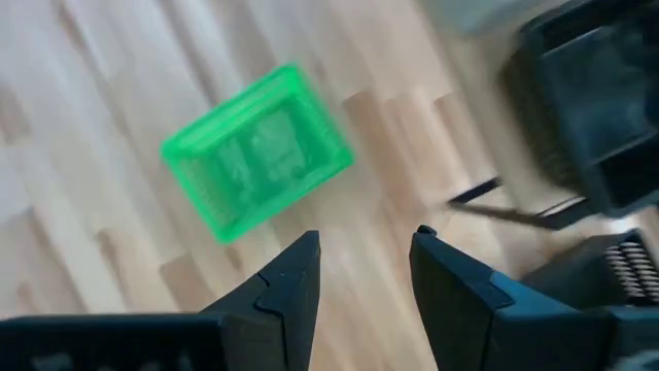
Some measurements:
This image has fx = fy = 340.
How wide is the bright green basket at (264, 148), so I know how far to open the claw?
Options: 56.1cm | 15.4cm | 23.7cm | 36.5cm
15.4cm
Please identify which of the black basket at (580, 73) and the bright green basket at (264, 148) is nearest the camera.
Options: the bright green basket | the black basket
the black basket
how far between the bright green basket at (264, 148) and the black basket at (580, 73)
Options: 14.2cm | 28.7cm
28.7cm
